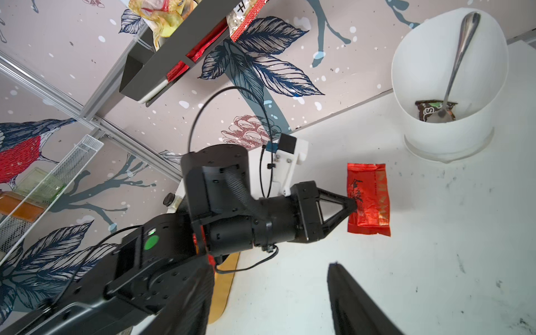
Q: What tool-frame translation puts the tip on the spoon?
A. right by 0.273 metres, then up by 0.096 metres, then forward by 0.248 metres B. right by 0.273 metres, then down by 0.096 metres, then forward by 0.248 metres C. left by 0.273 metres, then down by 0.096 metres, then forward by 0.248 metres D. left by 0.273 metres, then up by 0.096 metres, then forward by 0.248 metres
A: A
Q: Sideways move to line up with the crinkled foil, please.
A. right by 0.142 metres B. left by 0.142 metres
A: A
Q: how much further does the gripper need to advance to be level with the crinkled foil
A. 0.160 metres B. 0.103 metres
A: A
